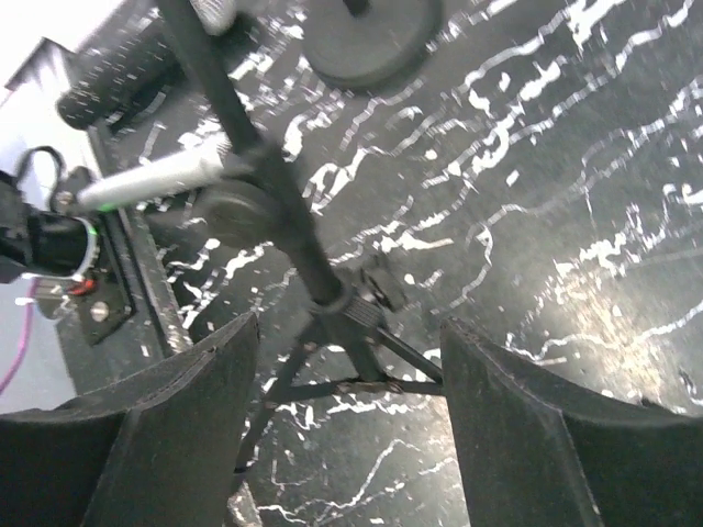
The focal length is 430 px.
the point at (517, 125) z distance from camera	28.5 centimeters
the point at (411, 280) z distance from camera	30.1 centimeters
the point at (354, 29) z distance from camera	33.1 centimeters
